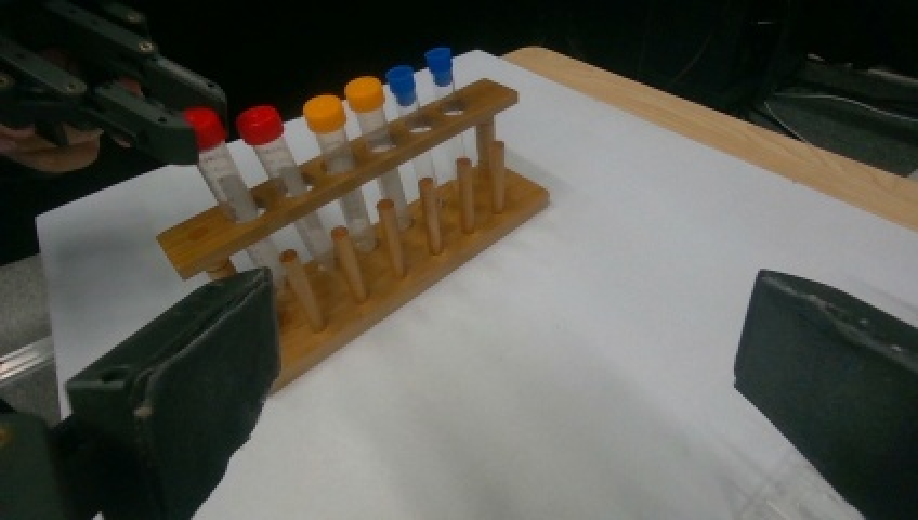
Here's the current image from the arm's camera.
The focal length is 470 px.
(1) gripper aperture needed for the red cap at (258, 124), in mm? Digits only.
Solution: 22
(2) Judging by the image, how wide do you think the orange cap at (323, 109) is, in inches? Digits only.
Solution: 0.7
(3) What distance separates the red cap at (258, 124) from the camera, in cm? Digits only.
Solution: 22.5
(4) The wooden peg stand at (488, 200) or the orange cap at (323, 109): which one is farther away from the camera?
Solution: wooden peg stand
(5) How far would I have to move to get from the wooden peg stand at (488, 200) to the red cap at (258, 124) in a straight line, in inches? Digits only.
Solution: 6.9
